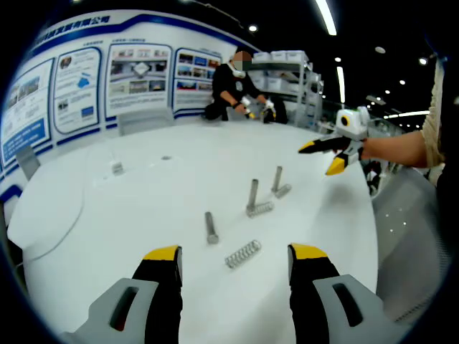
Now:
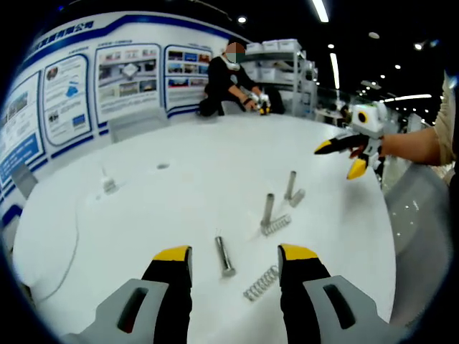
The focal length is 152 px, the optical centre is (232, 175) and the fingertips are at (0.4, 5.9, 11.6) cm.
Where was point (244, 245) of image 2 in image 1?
[229, 222]
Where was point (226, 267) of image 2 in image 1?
[210, 234]
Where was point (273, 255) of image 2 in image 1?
[254, 232]
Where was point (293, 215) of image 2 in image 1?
[277, 204]
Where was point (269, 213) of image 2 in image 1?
[253, 197]
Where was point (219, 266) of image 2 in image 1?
[205, 234]
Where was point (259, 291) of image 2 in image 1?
[239, 261]
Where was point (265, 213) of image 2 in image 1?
[250, 198]
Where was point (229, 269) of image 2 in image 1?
[212, 235]
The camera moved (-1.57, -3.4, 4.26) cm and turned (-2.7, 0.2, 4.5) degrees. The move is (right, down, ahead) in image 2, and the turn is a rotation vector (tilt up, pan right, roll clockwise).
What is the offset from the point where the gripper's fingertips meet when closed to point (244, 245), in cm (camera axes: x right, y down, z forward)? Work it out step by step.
Match in image 1: (229, 222)
Lens distortion: too large to triangulate
Depth by eye ≈ 19.6 cm
Right of the camera ≈ 1.7 cm
Down from the camera ≈ 9.8 cm
From the fingertips = (right, down, depth) − fingertips = (1.7, 9.8, 19.6) − (0.4, 5.9, 11.6) = (1.3, 3.9, 8.0) cm
Between the fingers? no
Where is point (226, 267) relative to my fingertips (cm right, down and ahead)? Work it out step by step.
Match in image 1: (210, 234)
Lens distortion: too large to triangulate
Depth by eye ≈ 16.0 cm
Right of the camera ≈ -0.7 cm
Down from the camera ≈ 11.2 cm
From the fingertips = (right, down, depth) − fingertips = (-0.7, 11.2, 16.0) − (0.4, 5.9, 11.6) = (-1.1, 5.3, 4.4) cm
Between the fingers? no
